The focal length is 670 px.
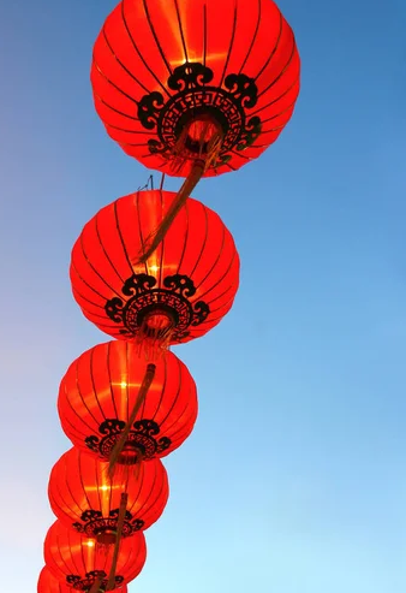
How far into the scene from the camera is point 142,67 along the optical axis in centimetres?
278

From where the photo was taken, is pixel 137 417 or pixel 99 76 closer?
pixel 99 76

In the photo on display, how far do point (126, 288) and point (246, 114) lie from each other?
1.02m

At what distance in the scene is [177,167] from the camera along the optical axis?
10.2ft

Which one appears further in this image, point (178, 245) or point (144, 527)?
point (144, 527)

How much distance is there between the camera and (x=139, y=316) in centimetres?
344

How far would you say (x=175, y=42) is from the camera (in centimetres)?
269

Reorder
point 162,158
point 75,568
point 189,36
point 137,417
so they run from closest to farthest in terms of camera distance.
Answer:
point 189,36
point 162,158
point 137,417
point 75,568

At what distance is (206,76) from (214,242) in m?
0.90

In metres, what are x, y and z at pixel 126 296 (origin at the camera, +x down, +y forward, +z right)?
(0.00, 3.37, -0.39)

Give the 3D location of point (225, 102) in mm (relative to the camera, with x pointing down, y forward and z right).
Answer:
(-823, 2870, 94)

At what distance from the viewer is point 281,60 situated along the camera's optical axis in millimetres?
2869

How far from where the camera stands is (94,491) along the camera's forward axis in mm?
4147

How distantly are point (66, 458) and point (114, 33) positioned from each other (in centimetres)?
270

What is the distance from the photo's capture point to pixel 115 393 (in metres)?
3.71

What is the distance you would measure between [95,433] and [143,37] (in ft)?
6.97

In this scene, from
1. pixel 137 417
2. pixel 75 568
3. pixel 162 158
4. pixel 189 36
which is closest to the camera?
pixel 189 36

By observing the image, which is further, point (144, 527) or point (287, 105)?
point (144, 527)

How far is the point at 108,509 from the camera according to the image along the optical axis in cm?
414

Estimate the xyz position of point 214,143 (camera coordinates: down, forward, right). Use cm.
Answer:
(-67, 297, 5)

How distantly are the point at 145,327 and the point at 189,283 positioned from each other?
346mm

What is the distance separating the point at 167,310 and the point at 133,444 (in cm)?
93

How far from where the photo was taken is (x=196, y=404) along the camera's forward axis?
4.11 m
